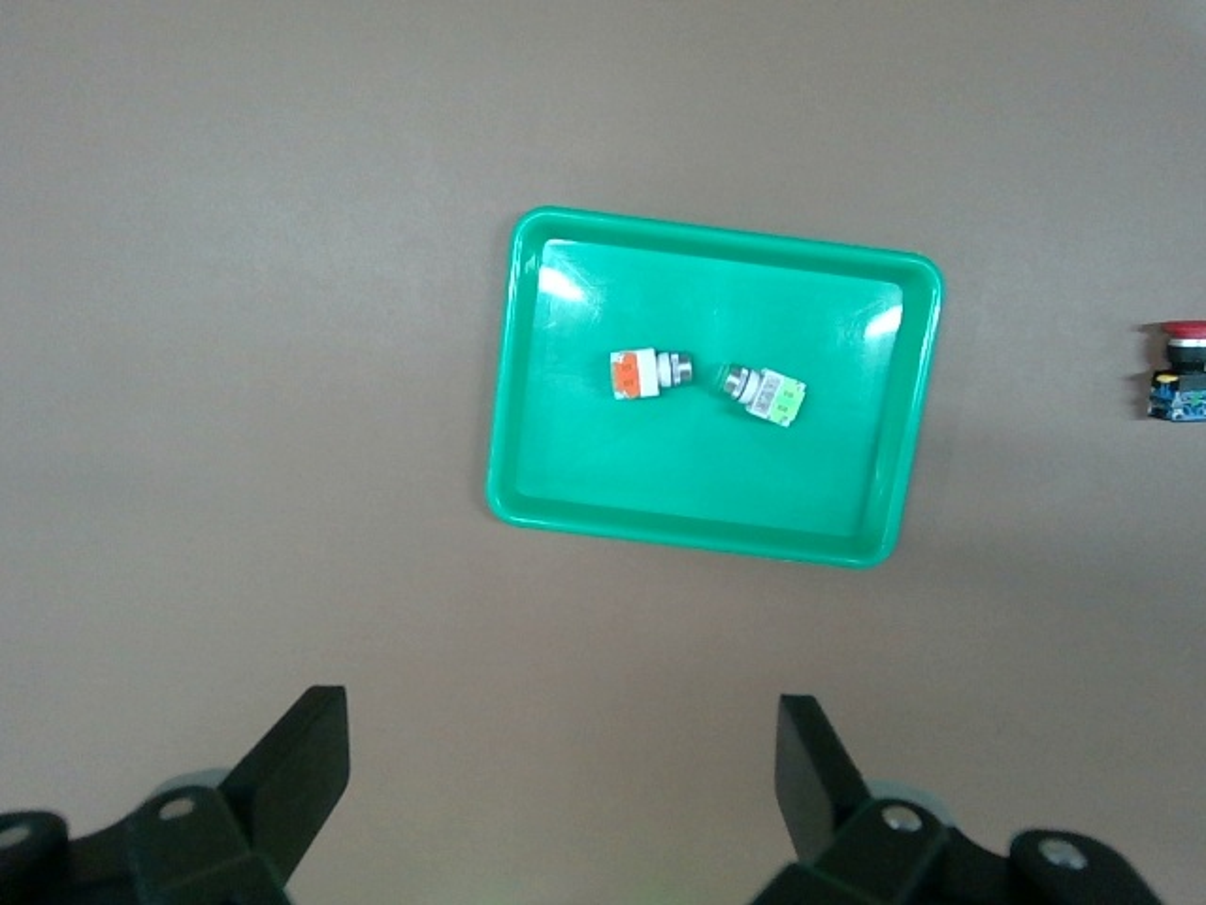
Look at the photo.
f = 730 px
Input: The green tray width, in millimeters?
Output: 338 mm
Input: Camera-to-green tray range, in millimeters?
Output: 615 mm
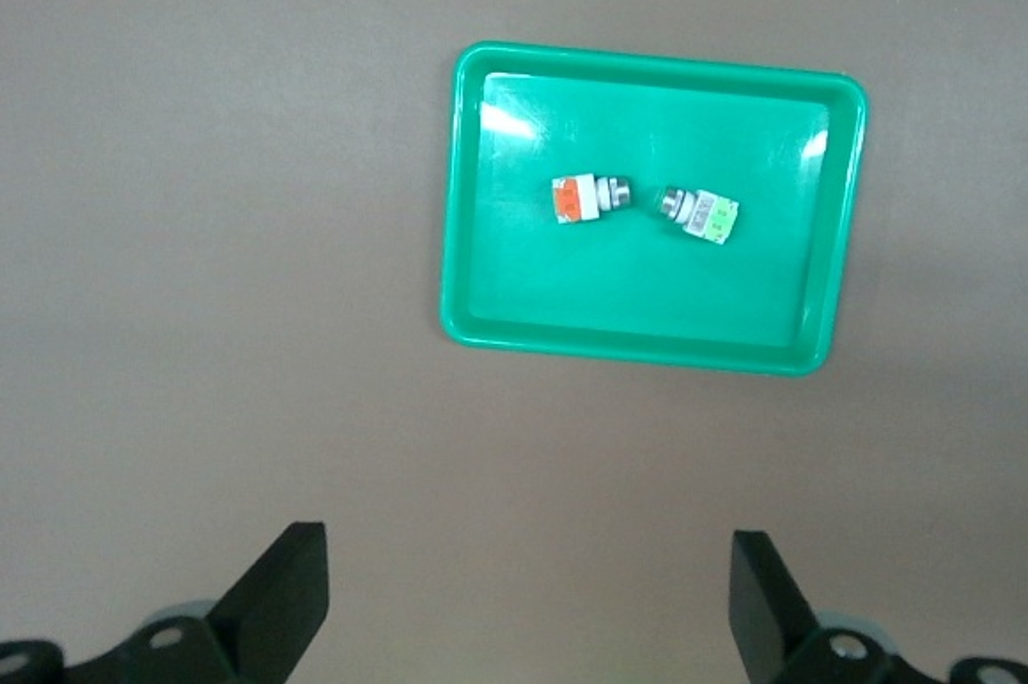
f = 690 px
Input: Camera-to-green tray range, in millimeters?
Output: 611 mm
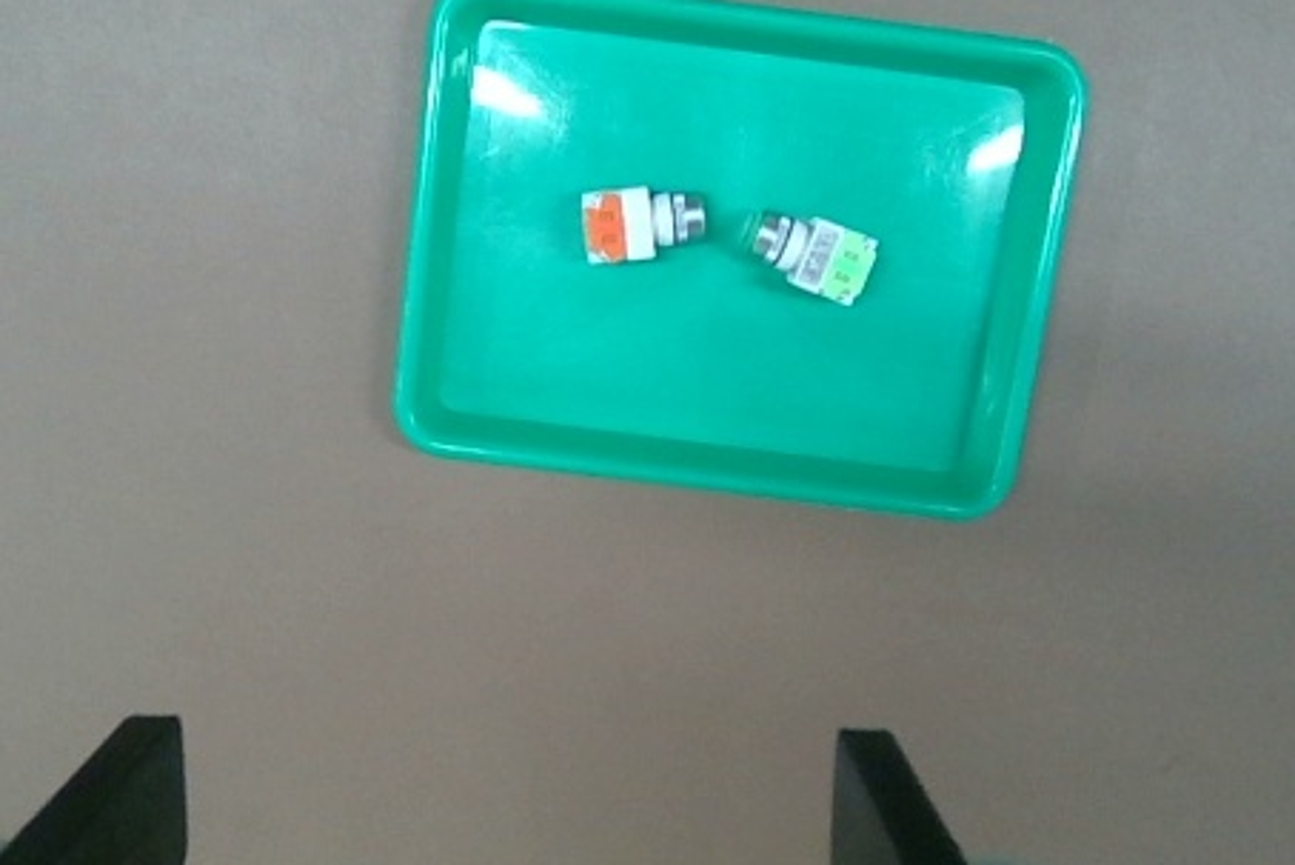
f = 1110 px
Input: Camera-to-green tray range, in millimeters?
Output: 615 mm
